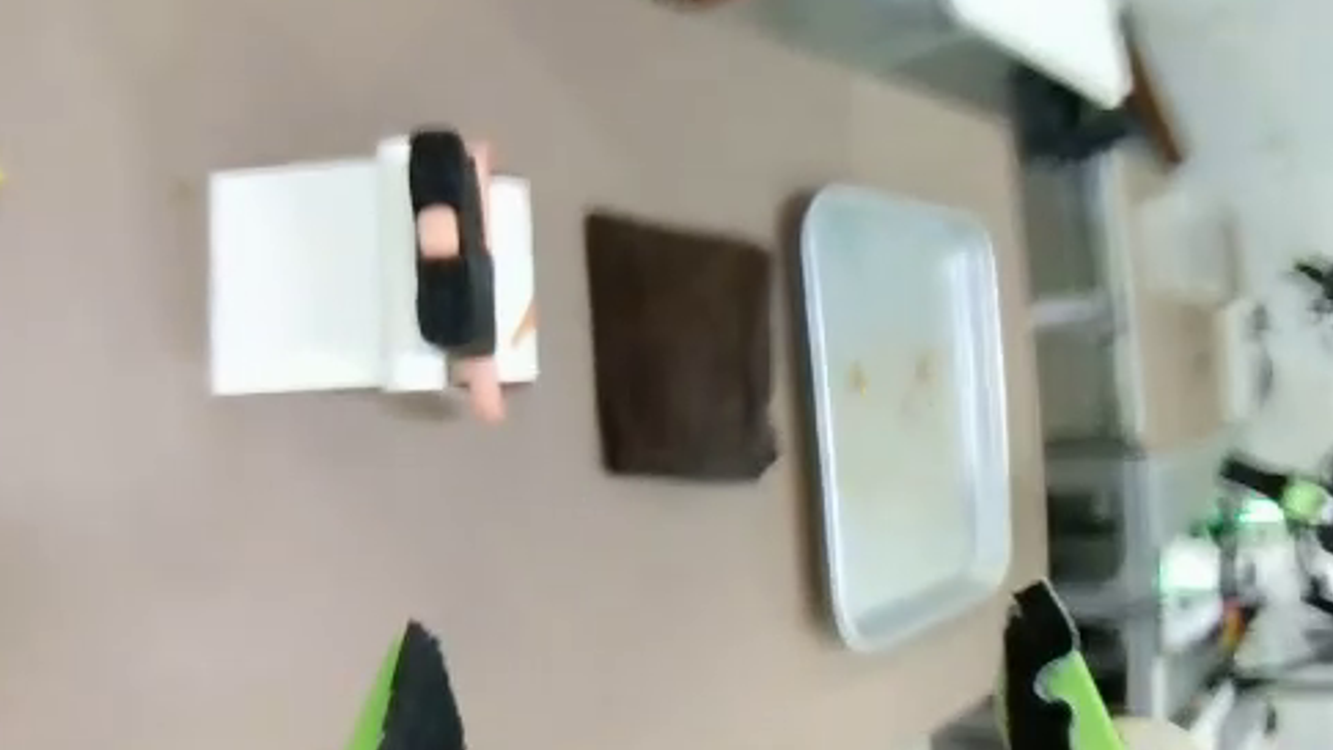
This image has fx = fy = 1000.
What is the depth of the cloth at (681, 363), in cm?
59.8
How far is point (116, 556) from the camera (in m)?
0.37
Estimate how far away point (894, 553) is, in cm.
71.8
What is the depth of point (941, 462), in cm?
77.4
